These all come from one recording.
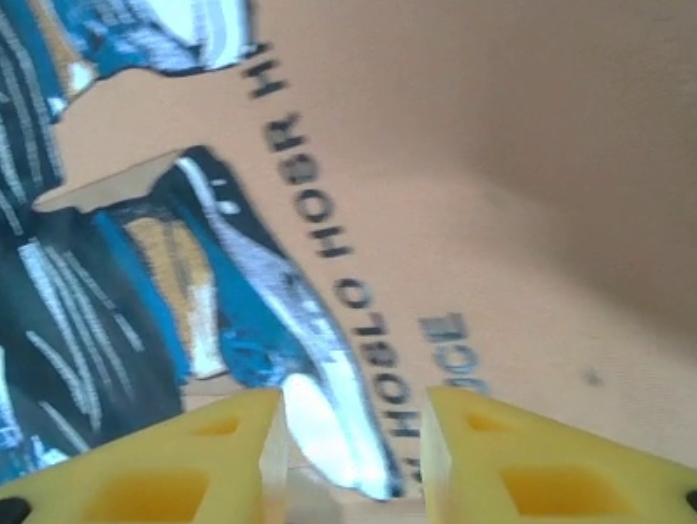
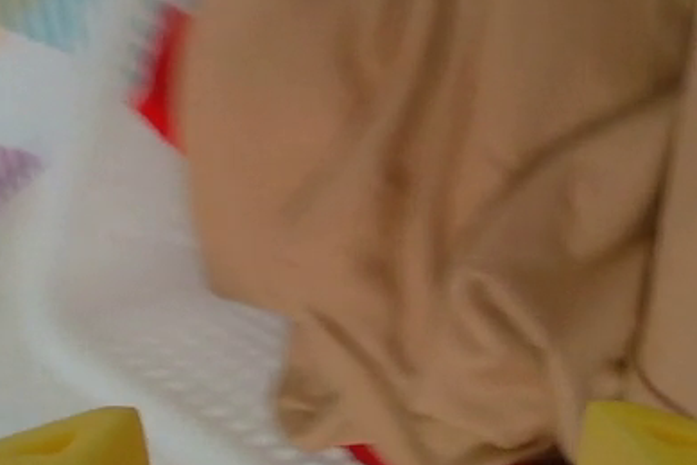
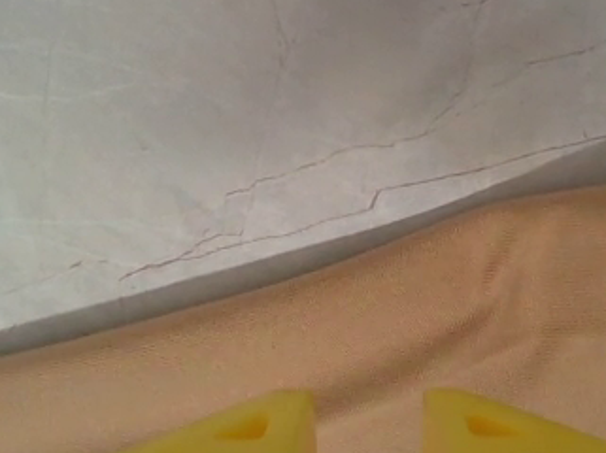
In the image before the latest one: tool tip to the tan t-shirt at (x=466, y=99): 0.114 m
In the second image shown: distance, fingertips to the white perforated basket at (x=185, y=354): 0.196 m
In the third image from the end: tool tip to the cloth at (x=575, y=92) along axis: 0.023 m
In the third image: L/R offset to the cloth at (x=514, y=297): 0.026 m right
